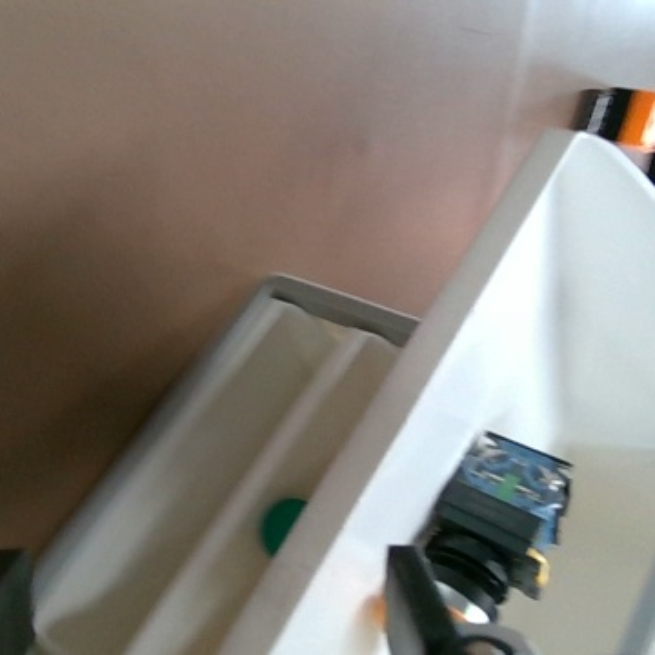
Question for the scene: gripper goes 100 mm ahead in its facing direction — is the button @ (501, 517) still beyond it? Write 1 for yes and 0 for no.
0
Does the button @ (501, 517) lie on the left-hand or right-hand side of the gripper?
right
